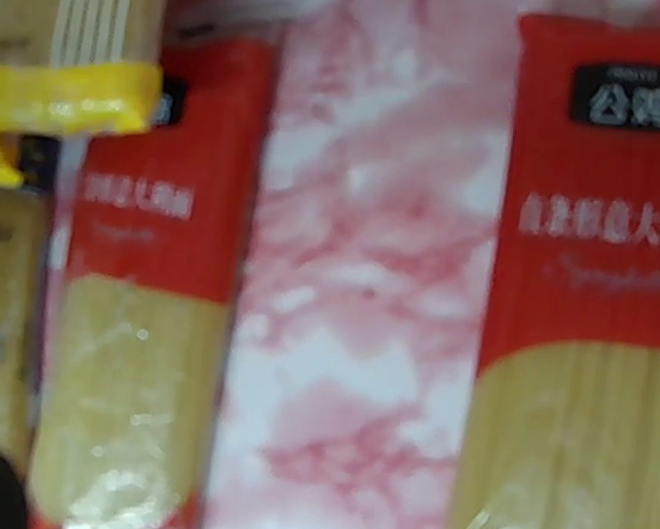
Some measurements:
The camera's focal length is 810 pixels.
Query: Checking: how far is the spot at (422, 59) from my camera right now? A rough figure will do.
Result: 12 inches
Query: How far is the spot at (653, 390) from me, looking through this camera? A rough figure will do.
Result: 9 inches
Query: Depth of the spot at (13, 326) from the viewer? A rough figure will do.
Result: 14 inches
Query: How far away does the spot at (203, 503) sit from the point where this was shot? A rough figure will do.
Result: 12 inches
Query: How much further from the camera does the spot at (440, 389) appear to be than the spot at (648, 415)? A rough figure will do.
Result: 2 inches
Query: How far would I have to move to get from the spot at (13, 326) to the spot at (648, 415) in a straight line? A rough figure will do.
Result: 11 inches
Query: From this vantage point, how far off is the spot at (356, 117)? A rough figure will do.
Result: 12 inches
